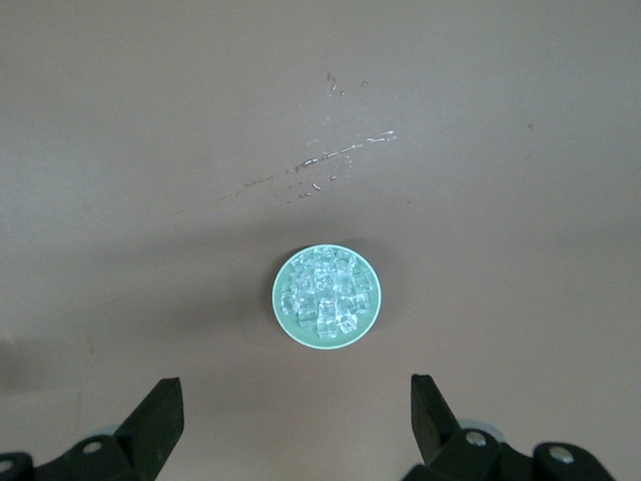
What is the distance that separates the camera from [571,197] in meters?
0.515

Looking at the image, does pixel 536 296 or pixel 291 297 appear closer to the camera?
pixel 291 297

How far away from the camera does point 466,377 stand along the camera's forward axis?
55.9 centimetres

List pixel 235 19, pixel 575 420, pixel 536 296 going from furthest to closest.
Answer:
pixel 575 420
pixel 536 296
pixel 235 19

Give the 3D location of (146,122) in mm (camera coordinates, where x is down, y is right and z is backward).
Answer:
(-152, -224, -490)

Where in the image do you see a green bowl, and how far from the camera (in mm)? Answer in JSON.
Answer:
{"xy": [327, 297], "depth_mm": 499}

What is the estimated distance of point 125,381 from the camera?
0.552 meters

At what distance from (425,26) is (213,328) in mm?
481

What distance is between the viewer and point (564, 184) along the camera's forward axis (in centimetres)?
51.2

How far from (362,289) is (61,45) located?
480 millimetres

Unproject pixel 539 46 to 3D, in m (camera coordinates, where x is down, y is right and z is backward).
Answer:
(-0.245, 0.271, -0.481)

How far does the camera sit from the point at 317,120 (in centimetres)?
49.3

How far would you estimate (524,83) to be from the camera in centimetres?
48.8

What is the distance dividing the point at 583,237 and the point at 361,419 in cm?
40.4

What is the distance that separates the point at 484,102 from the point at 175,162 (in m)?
0.403

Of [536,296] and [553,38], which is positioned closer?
[553,38]

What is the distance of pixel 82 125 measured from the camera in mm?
489

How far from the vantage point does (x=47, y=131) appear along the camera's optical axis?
490mm
